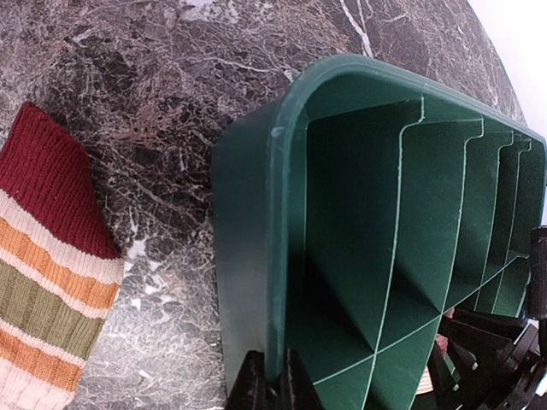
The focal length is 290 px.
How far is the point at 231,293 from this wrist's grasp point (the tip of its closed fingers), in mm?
36

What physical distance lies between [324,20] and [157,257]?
6.58 inches

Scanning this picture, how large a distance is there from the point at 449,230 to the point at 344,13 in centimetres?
15.0

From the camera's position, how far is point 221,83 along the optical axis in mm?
136

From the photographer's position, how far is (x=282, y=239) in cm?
7.2

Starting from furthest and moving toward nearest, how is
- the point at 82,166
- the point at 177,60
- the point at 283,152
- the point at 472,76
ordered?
the point at 472,76
the point at 177,60
the point at 82,166
the point at 283,152

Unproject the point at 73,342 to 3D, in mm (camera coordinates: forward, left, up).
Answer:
(116, 99, -70)

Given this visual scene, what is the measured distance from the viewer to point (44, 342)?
0.108m

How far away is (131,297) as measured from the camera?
0.133m

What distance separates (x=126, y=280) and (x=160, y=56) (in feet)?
0.360

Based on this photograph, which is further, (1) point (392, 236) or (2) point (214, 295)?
(2) point (214, 295)

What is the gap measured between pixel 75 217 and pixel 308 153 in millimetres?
121

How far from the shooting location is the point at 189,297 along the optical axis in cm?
14.7

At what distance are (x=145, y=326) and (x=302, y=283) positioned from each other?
0.094 meters

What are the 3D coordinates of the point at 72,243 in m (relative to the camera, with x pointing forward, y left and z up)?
(0.104, 0.082, -0.016)

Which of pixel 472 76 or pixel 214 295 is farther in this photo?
pixel 472 76

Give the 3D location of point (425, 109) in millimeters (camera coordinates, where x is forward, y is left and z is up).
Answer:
(109, -68, 41)

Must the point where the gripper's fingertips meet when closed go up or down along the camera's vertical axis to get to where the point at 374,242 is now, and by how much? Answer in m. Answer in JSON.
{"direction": "up", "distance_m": 0.039}

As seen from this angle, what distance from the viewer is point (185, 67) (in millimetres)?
127

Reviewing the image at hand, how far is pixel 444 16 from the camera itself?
211 mm

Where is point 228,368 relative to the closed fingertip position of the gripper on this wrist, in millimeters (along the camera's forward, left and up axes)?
(51, 23, -35)

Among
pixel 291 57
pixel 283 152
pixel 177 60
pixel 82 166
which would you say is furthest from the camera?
pixel 291 57

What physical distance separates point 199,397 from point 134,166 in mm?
148

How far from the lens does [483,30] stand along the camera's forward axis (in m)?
0.253

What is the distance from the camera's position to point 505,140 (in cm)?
15.3

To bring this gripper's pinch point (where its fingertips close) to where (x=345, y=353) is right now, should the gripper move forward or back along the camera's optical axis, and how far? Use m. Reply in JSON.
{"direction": "forward", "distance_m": 0.031}

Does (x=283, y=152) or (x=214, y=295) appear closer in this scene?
(x=283, y=152)
